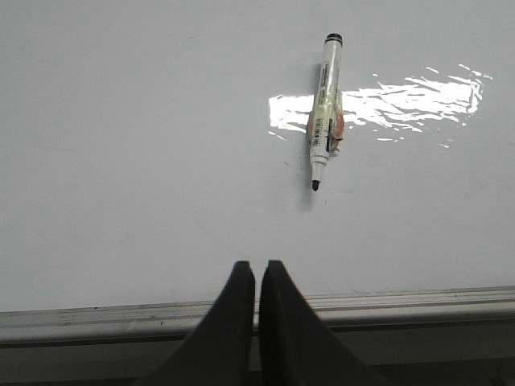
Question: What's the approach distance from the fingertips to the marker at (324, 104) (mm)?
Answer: 207 mm along the approach axis.

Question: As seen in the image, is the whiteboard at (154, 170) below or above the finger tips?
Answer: The whiteboard at (154, 170) appears above the finger tips in the image.

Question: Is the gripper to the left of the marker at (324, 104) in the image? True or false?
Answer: true

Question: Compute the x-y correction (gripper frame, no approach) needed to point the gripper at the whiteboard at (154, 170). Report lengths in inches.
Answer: Move the gripper 3.1 in to the left and 1.3 in down.

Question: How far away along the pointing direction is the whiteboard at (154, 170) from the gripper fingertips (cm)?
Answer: 20.0 cm more.

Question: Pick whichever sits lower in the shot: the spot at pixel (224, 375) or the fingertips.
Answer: The spot at pixel (224, 375) is lower in the shot.

